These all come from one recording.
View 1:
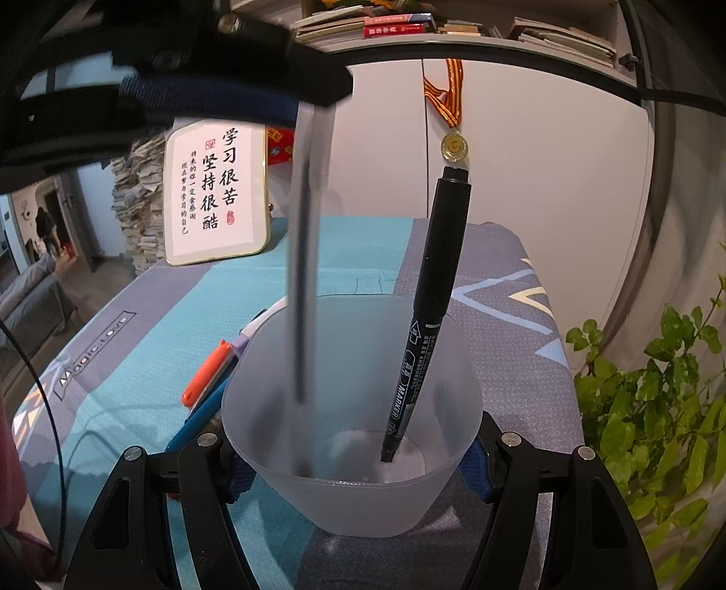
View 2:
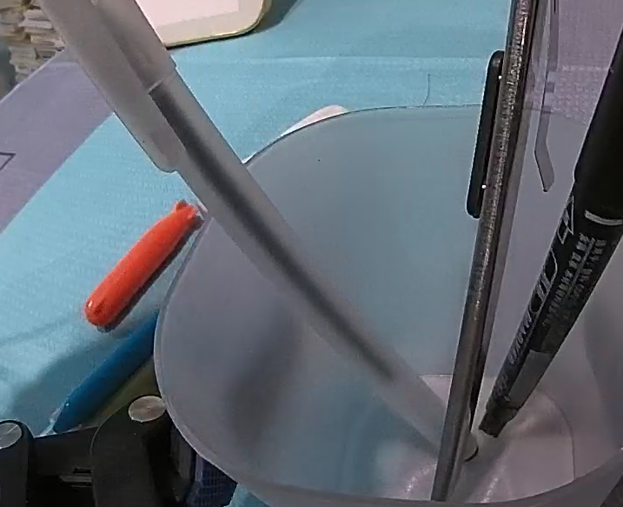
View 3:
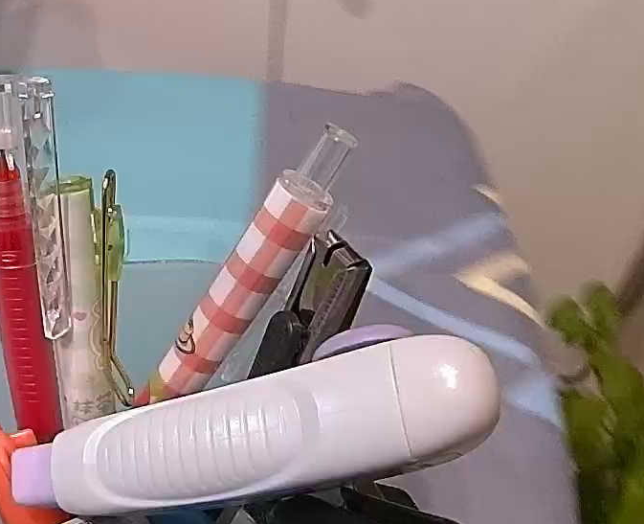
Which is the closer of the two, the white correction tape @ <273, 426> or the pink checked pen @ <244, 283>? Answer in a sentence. Of the white correction tape @ <273, 426> and the pink checked pen @ <244, 283>, the one in front from the camera's view is the white correction tape.
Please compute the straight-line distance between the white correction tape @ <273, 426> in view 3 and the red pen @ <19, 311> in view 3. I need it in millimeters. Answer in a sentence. As the crow flies, the white correction tape @ <273, 426> in view 3 to the red pen @ <19, 311> in view 3 is 49 mm.
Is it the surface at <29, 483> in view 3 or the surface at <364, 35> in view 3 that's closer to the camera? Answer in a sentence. Of the surface at <364, 35> in view 3 and the surface at <29, 483> in view 3, the one nearer the lens is the surface at <29, 483> in view 3.
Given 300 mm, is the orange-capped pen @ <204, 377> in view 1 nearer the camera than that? yes
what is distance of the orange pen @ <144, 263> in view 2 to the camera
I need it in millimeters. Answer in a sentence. The distance from the camera to the orange pen @ <144, 263> in view 2 is 212 mm.
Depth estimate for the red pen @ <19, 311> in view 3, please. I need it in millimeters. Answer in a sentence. Measured from the camera, the red pen @ <19, 311> in view 3 is 88 mm away.
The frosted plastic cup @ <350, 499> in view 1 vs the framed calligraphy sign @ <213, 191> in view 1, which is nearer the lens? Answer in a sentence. Weighing the frosted plastic cup @ <350, 499> in view 1 against the framed calligraphy sign @ <213, 191> in view 1 for camera distance, the nearer is the frosted plastic cup.
